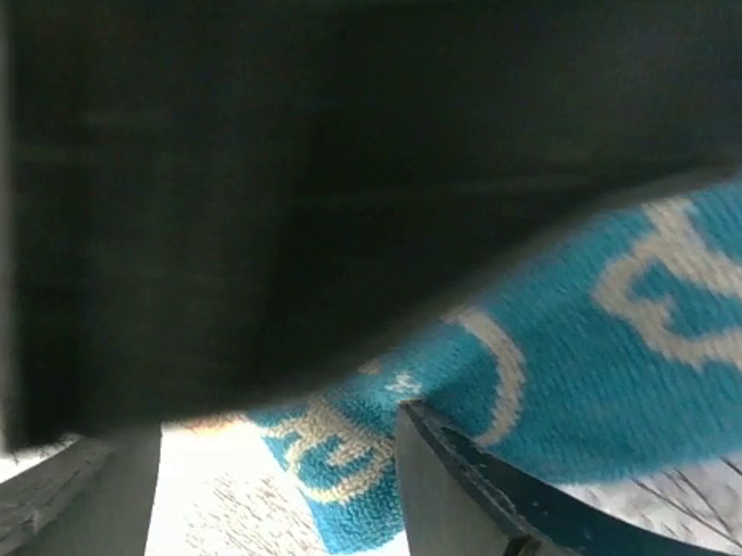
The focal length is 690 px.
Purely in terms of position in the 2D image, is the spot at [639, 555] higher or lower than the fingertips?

Lower

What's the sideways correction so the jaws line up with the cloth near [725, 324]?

Right by 72 mm

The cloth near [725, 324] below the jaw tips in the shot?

No

